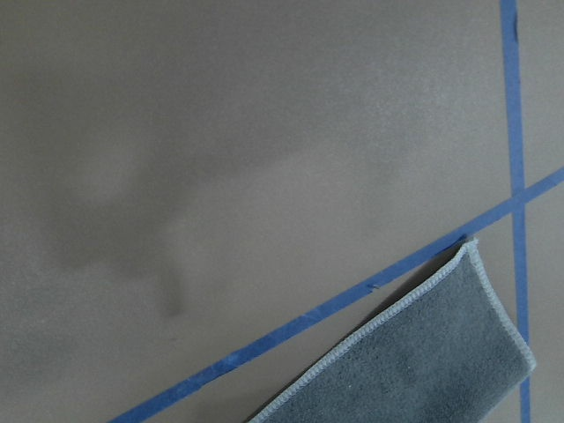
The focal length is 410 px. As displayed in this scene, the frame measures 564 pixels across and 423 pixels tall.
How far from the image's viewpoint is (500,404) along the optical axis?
0.314m

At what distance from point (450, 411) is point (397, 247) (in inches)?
5.28

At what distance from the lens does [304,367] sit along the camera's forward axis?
0.217m

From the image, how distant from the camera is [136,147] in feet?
0.493

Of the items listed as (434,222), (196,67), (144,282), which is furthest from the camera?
(434,222)

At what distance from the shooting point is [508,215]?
24.0 centimetres

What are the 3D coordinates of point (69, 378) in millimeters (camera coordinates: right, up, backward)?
(-89, -70, -171)

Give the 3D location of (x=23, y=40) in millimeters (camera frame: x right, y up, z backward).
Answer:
(-81, 54, -127)

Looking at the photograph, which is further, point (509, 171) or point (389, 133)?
point (509, 171)

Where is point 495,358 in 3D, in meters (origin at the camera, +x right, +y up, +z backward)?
(0.143, -0.097, -0.273)

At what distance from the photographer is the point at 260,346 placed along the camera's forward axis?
203 mm

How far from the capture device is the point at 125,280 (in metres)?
0.166

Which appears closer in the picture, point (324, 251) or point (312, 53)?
point (312, 53)

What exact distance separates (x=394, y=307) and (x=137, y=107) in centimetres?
16.6

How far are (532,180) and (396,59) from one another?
0.405 feet

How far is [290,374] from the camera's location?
0.705 feet

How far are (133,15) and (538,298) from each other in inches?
11.68

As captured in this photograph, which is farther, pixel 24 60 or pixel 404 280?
pixel 404 280

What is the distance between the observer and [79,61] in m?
0.135

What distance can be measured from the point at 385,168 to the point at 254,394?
0.132 m

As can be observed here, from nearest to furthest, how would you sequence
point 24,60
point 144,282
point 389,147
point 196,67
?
1. point 24,60
2. point 196,67
3. point 144,282
4. point 389,147

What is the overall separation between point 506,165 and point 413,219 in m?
0.064

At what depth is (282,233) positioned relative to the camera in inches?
7.33
